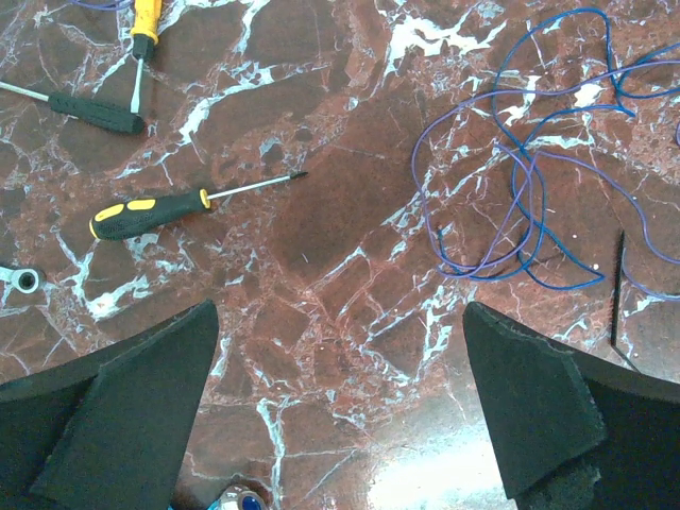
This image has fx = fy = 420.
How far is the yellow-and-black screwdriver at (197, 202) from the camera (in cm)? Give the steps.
Real size ≈ 15.5 cm
Edges: (90, 229), (303, 176)
Size in pixels = √((303 - 90)² + (229 - 176)²) = 219 px
Distance = focal length × real size / size in pixels = 420 × 15.5 / 219 = 29.7 cm
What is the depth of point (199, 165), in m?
0.312
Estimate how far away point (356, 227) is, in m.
0.298
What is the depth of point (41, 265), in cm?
31.6
